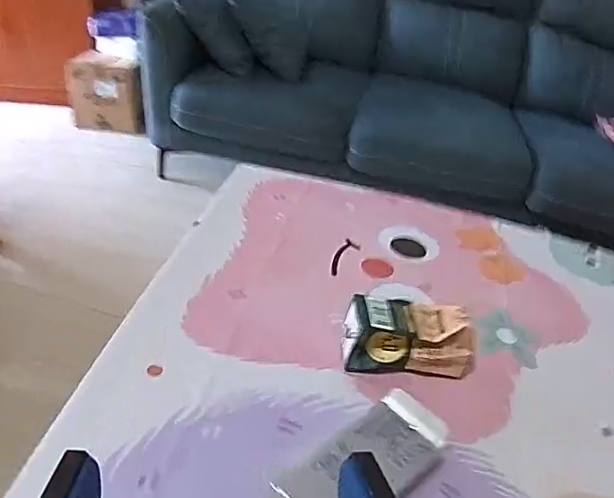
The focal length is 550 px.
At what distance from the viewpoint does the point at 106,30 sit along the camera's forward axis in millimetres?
2211

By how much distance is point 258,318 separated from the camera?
1.571 ft

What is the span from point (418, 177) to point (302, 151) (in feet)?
1.224

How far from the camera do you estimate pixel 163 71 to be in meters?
1.732

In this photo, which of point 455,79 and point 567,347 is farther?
point 455,79

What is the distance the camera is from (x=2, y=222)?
165.2cm

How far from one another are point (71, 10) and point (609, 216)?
7.669ft

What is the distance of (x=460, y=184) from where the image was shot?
5.464ft

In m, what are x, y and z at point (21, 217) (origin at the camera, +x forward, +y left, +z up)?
(1.686, 0.949, 0.125)

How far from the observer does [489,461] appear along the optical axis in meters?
0.382

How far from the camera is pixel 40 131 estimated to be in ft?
7.358

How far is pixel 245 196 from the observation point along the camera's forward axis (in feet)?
2.126

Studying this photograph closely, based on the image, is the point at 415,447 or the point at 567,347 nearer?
the point at 415,447

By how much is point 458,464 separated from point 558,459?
0.306ft

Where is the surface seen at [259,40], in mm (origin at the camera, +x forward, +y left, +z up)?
(1783, 140, 708)

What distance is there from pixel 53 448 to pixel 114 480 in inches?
2.10

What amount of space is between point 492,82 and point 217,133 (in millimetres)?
1098

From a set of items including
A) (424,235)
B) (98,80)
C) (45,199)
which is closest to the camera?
(424,235)

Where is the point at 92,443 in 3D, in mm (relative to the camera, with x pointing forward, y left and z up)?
(350, 149, -136)

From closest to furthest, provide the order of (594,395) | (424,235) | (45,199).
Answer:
(594,395) → (424,235) → (45,199)

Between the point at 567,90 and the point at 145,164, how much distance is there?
1.680 meters

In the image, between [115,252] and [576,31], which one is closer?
[115,252]

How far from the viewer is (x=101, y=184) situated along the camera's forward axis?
1.892 m
